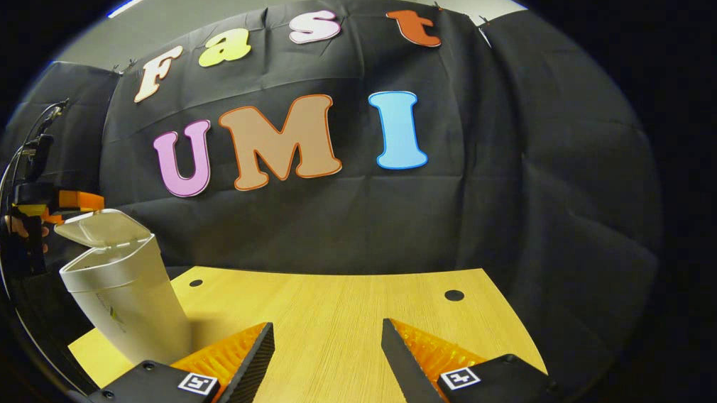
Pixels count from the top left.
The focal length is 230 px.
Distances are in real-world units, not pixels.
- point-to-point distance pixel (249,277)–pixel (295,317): 317 millimeters
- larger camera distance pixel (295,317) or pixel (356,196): Pixel (356,196)
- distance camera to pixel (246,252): 754 millimeters
